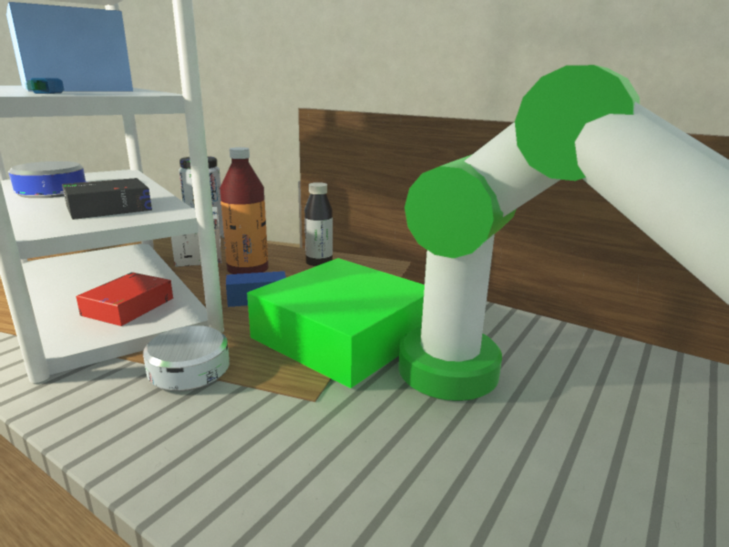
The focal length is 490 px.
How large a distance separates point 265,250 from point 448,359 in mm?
410

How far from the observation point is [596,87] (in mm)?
355

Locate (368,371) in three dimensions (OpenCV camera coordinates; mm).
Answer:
(4, 106, 533)

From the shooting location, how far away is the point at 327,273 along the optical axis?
649 mm

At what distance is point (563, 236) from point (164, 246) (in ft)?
2.523

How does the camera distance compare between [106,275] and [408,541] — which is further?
[106,275]

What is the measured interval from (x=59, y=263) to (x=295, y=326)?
1.576 ft

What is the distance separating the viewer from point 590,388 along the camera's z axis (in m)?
0.528

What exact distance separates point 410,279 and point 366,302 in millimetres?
654

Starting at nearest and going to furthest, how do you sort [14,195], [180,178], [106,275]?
[14,195] → [106,275] → [180,178]

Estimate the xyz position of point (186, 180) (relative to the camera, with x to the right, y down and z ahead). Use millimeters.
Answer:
(-328, -172, 911)

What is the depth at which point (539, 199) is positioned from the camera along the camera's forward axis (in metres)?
0.981

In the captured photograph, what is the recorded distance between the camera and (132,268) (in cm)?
77.0

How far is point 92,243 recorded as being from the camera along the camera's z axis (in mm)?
511

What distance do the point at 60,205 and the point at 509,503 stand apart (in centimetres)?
59.3

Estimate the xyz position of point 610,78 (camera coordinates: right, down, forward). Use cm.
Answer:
(17.4, -13.7, 34.9)

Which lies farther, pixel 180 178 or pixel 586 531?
pixel 180 178

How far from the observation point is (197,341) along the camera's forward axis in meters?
0.531

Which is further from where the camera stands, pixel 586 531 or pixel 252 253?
pixel 252 253

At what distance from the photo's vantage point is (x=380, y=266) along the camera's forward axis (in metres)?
0.848

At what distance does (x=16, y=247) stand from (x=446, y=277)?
412mm

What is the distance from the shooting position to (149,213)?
577mm

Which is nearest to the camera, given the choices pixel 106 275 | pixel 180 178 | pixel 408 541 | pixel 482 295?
pixel 408 541
